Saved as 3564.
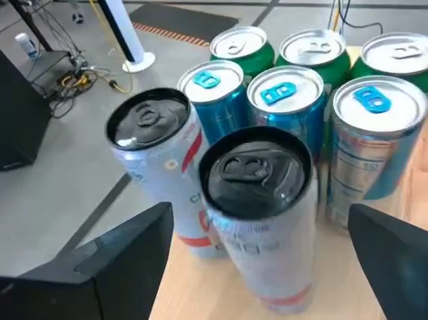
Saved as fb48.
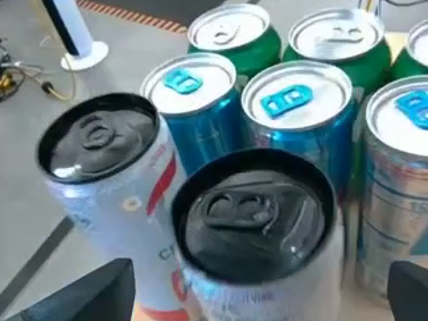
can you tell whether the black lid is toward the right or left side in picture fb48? Left.
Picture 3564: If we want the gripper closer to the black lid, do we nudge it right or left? Left.
